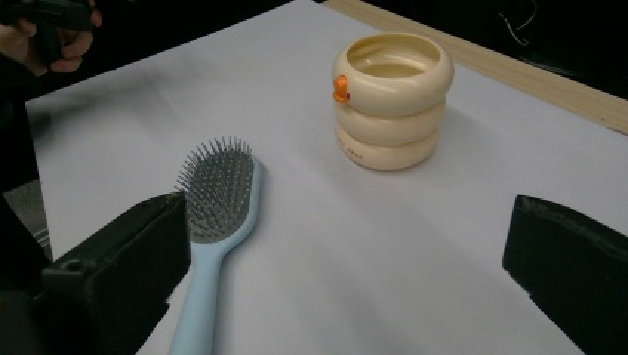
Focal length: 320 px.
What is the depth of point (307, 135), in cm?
36.3
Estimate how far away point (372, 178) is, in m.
0.312
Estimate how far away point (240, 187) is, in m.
0.291
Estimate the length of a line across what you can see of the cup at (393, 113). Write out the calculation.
Real span ~ 12.9 cm
Edge pixels: (393, 33), (393, 170)
Span in pixels = 170 - 33 = 137 px
